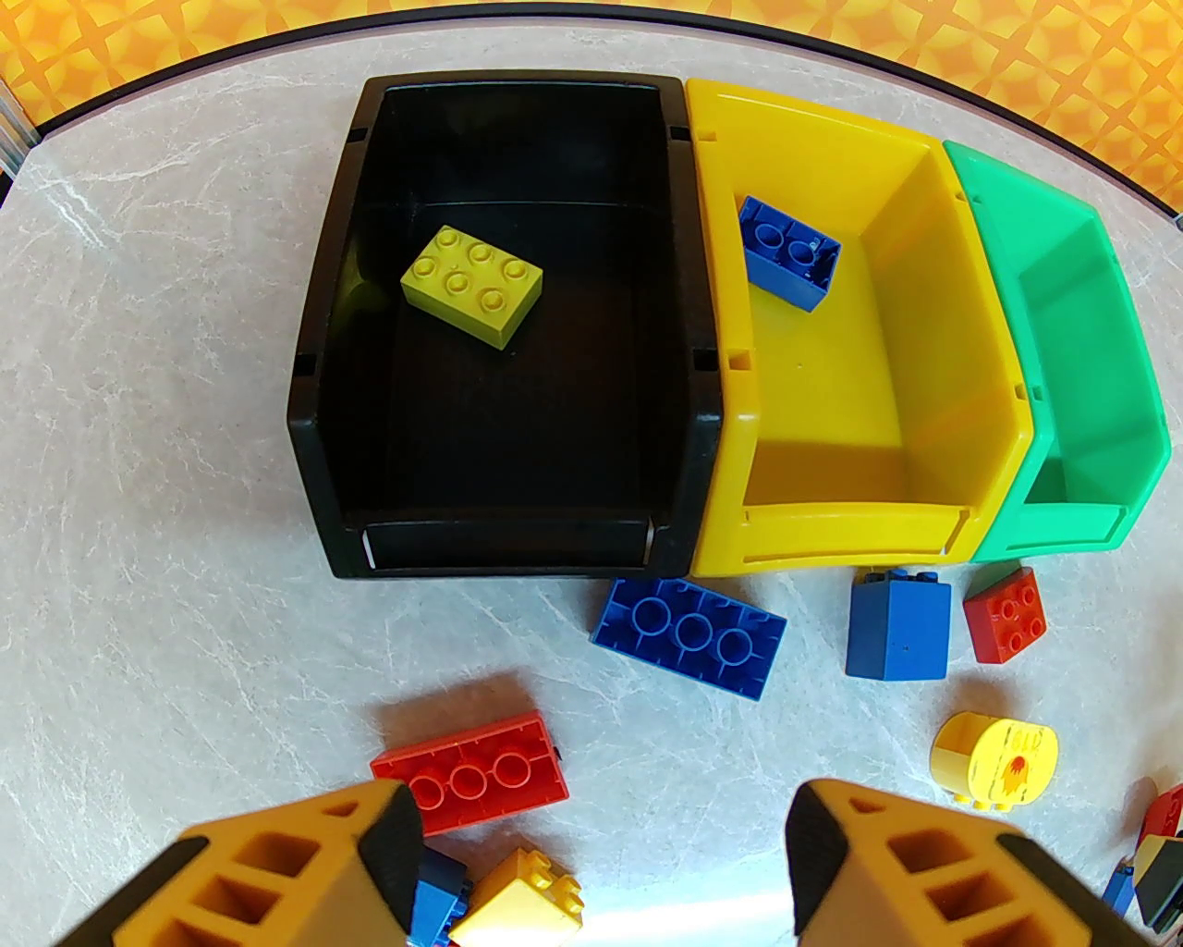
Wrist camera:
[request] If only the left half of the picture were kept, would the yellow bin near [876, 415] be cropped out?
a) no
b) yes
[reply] b)
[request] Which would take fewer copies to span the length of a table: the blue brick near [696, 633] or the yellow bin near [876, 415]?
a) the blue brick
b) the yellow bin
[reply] b)
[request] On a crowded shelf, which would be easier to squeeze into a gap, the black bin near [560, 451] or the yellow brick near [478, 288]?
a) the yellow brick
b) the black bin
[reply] a)
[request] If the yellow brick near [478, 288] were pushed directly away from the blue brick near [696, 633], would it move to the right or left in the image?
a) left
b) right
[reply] a)
